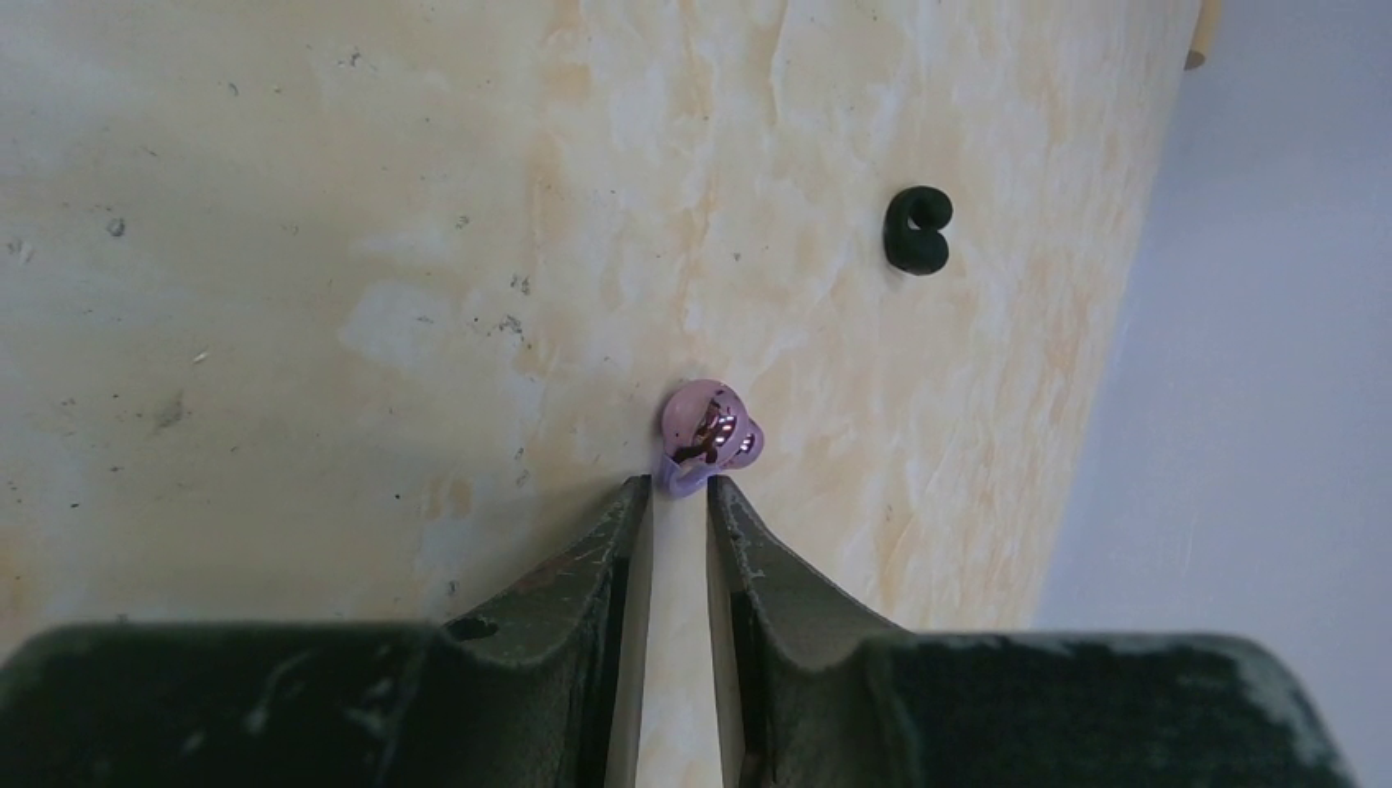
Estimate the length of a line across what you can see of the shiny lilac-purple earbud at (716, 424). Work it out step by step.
Physical span ≈ 2.0 cm
Opposite edges: (664, 451), (746, 410)
Span in the image = sqrt((746 - 664)^2 + (451 - 410)^2) = 92 px
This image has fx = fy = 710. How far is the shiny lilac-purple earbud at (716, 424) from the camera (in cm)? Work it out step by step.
Depth = focal length * physical span / span in the image = 710 * 2.0 / 92 = 15.4 cm
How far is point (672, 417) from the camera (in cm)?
15.0
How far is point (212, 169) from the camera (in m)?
0.086
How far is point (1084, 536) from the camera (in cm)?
47.6
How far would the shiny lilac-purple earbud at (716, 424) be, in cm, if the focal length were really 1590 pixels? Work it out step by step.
Depth = focal length * physical span / span in the image = 1590 * 2.0 / 92 = 34.6 cm
